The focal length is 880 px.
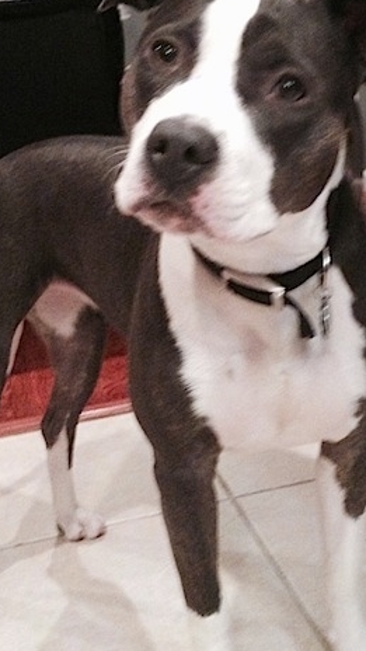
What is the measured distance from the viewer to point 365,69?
1.20m

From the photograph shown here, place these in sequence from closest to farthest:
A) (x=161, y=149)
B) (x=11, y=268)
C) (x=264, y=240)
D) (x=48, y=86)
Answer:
(x=161, y=149)
(x=264, y=240)
(x=11, y=268)
(x=48, y=86)

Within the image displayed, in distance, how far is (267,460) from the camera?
2.08 meters

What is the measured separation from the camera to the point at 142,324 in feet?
4.27

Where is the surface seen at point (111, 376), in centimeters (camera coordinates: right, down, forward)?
(-22, 15, 265)

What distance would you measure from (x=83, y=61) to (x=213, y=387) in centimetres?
195

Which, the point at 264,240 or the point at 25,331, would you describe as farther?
the point at 25,331

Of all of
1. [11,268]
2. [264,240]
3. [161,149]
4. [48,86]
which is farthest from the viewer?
[48,86]

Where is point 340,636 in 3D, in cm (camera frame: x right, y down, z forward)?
(25, 49, 140)

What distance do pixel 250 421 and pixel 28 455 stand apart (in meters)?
1.18

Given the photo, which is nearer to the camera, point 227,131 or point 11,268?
point 227,131

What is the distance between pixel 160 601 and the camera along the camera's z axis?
5.44ft

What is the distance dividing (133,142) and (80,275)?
678mm

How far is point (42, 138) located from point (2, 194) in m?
1.41

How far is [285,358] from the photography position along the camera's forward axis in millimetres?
1206

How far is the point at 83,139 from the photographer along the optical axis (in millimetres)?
1734

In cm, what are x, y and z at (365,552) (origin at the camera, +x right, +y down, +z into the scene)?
(35, 43, 169)

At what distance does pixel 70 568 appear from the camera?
1.79 meters

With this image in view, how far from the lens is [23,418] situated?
246cm

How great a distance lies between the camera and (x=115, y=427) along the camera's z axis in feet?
7.72

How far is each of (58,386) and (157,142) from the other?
3.45ft

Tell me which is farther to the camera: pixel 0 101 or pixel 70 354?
pixel 0 101

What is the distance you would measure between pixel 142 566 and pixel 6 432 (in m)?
0.77
